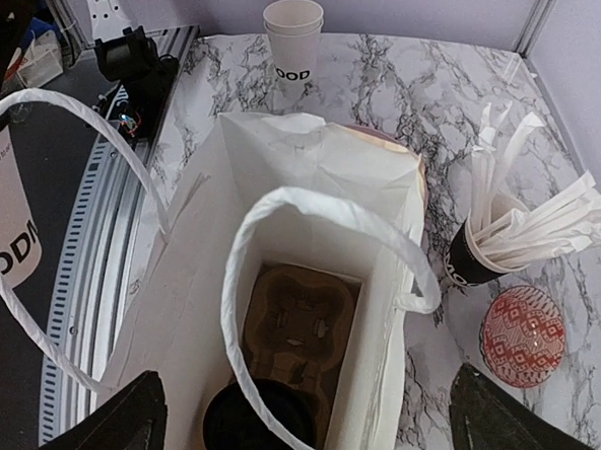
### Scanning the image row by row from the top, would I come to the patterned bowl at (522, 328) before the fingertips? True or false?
true

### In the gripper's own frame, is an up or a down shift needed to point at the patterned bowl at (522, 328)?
down

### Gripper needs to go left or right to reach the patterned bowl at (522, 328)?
right

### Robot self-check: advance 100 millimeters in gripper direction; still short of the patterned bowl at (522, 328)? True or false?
true

